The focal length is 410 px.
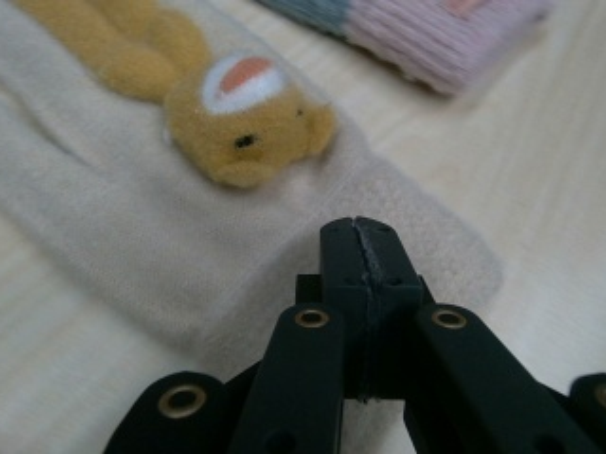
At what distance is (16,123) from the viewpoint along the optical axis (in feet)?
0.443

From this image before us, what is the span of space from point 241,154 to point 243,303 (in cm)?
3.9

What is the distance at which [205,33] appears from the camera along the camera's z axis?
0.486ft

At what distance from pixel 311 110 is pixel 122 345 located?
3.34 inches

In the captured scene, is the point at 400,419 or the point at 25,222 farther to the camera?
the point at 25,222

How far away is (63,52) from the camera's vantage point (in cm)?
14.7

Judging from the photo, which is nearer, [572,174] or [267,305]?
[267,305]

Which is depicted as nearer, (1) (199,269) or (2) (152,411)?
(2) (152,411)

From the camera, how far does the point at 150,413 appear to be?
0.180 feet

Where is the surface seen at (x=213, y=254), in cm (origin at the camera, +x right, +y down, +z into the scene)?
(-2.2, 0.7, 10.1)

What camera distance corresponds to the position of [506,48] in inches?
6.45

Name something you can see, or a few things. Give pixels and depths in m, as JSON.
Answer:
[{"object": "cream bear glove", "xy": [203, 216], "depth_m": 0.106}]

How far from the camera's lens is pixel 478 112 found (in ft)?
0.513

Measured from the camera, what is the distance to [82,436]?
101 mm

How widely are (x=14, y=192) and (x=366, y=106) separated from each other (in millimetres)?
118

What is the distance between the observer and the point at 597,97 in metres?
0.166

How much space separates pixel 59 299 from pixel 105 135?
48 mm

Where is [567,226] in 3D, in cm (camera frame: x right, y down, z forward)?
(9.1, 0.0, 13.8)
